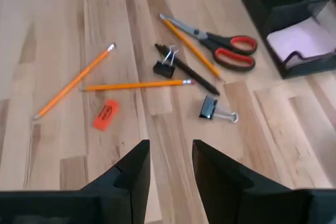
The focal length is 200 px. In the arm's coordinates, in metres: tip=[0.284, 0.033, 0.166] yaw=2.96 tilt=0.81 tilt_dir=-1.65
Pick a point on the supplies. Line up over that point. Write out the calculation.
Supplies: pixel (208, 107)
Where the gripper would land: (176, 183)
Error right in the picture: about 0.051 m
Error up in the picture: about 0.104 m
Picture right, in the arm's axes = (cos(yaw), sin(yaw)) = (cos(2.96), sin(2.96)) = (-0.984, 0.181)
Picture up, in the arm's axes = (-sin(yaw), cos(yaw)) = (-0.181, -0.984)
Move = error right * picture right + error up * picture up = 0.051 * (-0.984, 0.181) + 0.104 * (-0.181, -0.984) = (-0.069, -0.093) m
Goal = tip + move = (0.284, 0.033) + (-0.069, -0.093) = (0.215, -0.060) m
Length of the move = sqrt((-0.069)^2 + (-0.093)^2) = 0.116 m
Lined up to begin with (within 0.02 m)? 0.116 >= 0.02, so no
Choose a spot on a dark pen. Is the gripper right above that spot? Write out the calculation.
Dark pen: pixel (192, 74)
Where the gripper would land: (176, 183)
Error right in the picture: about 0.032 m
Error up in the picture: about 0.165 m
Picture right, in the arm's axes = (cos(yaw), sin(yaw)) = (cos(2.96), sin(2.96)) = (-0.984, 0.181)
Picture up, in the arm's axes = (-sin(yaw), cos(yaw)) = (-0.181, -0.984)
Move = error right * picture right + error up * picture up = 0.032 * (-0.984, 0.181) + 0.165 * (-0.181, -0.984) = (-0.061, -0.157) m
Goal = tip + move = (0.284, 0.033) + (-0.061, -0.157) = (0.223, -0.124) m
Length of the move = sqrt((-0.061)^2 + (-0.157)^2) = 0.168 m
Lined up (within 0.02 m)? 0.168 >= 0.02, so no
